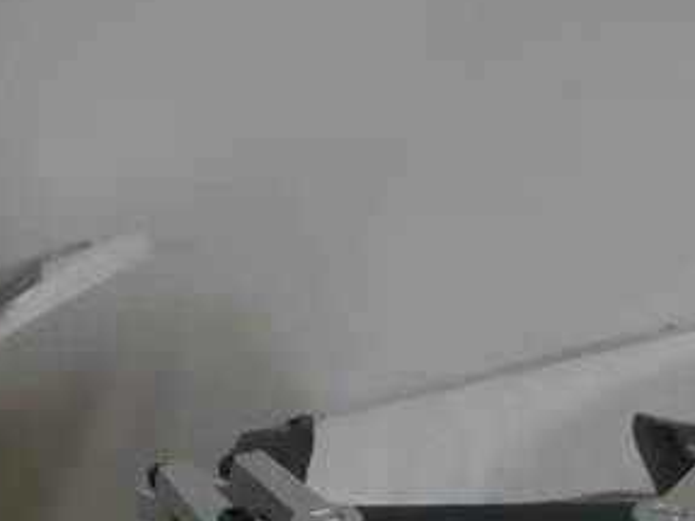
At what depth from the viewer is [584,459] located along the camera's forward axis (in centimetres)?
50.2

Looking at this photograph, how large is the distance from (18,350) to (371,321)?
33.8cm

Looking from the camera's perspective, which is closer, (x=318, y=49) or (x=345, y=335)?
(x=318, y=49)

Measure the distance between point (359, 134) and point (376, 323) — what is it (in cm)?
16.4

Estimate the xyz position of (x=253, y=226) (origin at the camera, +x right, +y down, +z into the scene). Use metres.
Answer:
(-0.079, -0.029, 0.700)

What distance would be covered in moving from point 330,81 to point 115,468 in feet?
1.394

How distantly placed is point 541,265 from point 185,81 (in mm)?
336

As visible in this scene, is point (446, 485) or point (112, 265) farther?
point (112, 265)

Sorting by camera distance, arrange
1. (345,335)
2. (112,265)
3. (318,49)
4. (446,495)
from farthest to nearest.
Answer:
(345,335), (318,49), (112,265), (446,495)

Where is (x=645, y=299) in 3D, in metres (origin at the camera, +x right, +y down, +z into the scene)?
(0.250, 0.033, 0.644)

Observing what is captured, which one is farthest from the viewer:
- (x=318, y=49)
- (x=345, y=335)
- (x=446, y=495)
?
(x=345, y=335)

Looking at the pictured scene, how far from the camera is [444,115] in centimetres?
64.1

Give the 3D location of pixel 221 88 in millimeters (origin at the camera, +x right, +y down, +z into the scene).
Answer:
(-103, -143, 676)

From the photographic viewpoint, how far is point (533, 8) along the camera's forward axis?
604 mm

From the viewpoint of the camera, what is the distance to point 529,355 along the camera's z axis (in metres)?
0.677

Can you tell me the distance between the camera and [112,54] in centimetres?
68.9

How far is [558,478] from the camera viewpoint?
1.606 feet

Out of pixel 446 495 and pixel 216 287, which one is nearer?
pixel 446 495

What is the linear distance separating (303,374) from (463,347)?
0.147 m

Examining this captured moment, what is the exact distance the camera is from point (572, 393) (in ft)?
1.960

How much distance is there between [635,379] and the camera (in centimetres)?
58.4

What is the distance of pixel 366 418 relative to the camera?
682 millimetres

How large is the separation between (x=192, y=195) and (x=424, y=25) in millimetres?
246
